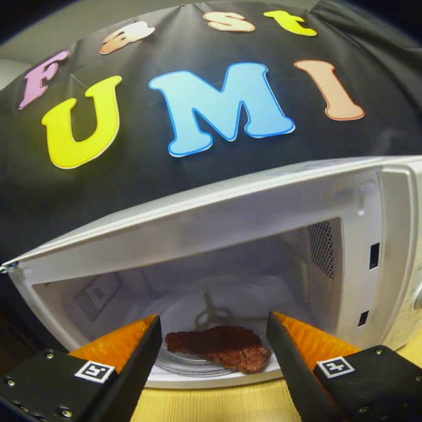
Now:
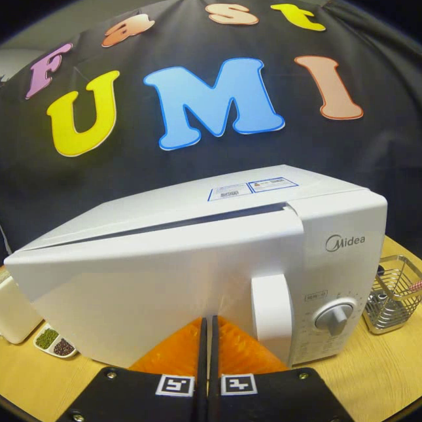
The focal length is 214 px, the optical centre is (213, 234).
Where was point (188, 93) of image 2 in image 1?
[196, 96]
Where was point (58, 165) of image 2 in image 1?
[54, 179]
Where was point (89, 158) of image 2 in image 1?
[89, 168]
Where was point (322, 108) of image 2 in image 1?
[327, 110]
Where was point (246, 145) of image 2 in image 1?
[257, 150]
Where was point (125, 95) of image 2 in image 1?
[128, 101]
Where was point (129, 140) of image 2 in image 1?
[134, 148]
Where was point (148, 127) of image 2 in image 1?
[155, 134]
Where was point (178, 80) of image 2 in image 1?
[185, 84]
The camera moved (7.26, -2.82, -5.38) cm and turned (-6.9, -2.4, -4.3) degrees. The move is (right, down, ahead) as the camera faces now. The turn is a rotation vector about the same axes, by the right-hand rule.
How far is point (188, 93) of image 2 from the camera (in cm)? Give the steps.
Same point in image 1: (196, 96)
Lens distortion: too large to triangulate
Estimated depth ≈ 45.9 cm
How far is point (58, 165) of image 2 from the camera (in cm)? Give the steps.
Same point in image 1: (54, 179)
Lens distortion: too large to triangulate
Estimated depth ≈ 54.5 cm
